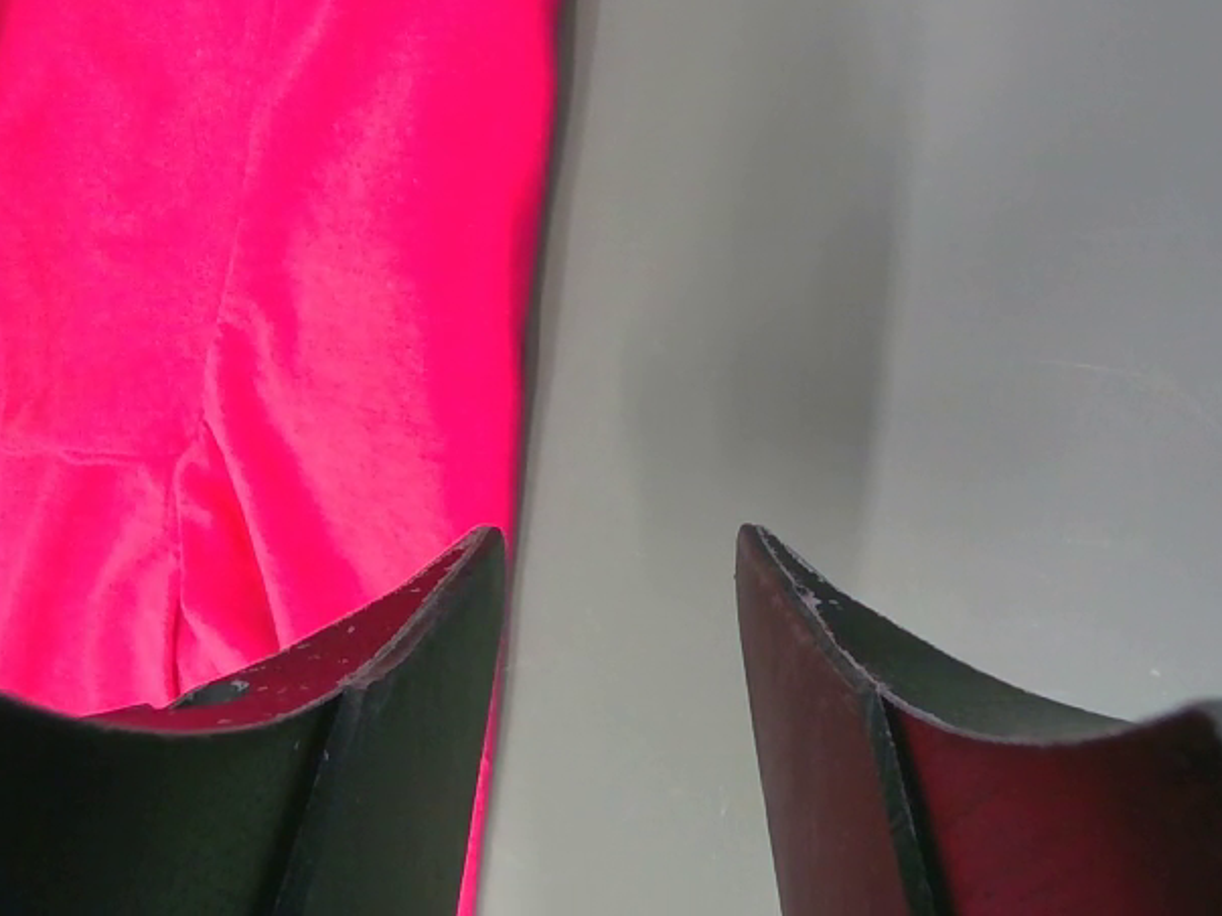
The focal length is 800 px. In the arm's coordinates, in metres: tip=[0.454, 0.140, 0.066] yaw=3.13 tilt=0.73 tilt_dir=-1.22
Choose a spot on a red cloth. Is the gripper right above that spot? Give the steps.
Red cloth: pixel (266, 150)
Going straight down, the gripper lands at: (678, 485)
Error right in the image ≈ -0.099 m
Error up in the image ≈ 0.078 m
Image right, in the arm's axes = (cos(yaw), sin(yaw)) = (cos(3.13), sin(3.13)) = (-1.000, 0.012)
Image up, in the arm's axes = (-sin(yaw), cos(yaw)) = (-0.012, -1.000)
Move = error right · image right + error up · image up = -0.099 · (-1.000, 0.012) + 0.078 · (-0.012, -1.000) = (0.098, -0.079) m
New position = tip + move = (0.454, 0.140) + (0.098, -0.079) = (0.552, 0.061) m
Distance to move = √(0.098² + (-0.079)²) = 0.126 m
Lined up (within 0.02 m)? 0.126 ≥ 0.02, so no
